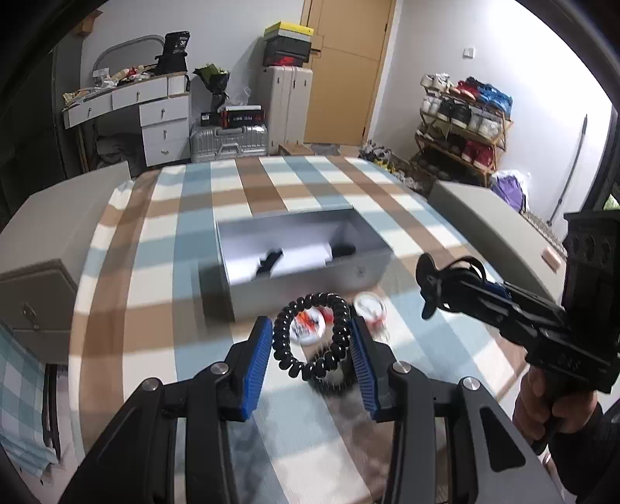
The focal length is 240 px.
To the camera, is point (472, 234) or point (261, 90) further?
point (261, 90)

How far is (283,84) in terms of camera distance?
1.213 meters

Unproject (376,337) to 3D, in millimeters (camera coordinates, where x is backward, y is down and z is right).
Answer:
(-240, 77, 70)

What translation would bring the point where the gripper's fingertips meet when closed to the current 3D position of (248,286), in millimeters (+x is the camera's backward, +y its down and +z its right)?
(-70, -16, -53)

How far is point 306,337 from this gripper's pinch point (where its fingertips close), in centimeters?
10.5

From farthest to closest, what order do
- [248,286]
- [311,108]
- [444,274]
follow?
[311,108], [248,286], [444,274]

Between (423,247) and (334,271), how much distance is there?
0.229 metres

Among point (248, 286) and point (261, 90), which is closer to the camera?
point (248, 286)

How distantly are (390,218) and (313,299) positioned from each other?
34.6cm

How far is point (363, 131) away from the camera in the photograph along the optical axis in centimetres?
220.6

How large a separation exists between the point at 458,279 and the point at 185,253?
311mm

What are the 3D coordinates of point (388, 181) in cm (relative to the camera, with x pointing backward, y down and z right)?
(-57.6, -21.9, 20.3)

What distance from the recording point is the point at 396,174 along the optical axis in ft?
5.001

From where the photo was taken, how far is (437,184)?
0.524 m

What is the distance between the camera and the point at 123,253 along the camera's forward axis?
0.892 feet

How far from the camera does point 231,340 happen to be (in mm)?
218

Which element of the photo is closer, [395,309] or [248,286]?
[248,286]

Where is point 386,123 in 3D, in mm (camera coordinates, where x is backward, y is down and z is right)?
(-2029, -1443, 768)

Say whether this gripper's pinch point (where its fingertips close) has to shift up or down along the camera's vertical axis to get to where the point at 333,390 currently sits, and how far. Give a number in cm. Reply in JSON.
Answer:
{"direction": "down", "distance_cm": 8.0}

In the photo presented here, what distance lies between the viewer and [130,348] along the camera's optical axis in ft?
0.604

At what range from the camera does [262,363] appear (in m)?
0.091

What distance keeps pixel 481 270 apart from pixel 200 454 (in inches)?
6.67

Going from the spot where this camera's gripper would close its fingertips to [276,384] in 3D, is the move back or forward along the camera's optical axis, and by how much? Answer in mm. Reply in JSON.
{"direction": "forward", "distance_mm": 64}

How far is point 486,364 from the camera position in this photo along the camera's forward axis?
0.737 feet

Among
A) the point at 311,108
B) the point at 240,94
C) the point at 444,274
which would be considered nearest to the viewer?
the point at 444,274

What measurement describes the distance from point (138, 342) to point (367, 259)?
259 mm

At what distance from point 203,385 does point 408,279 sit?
0.306 meters
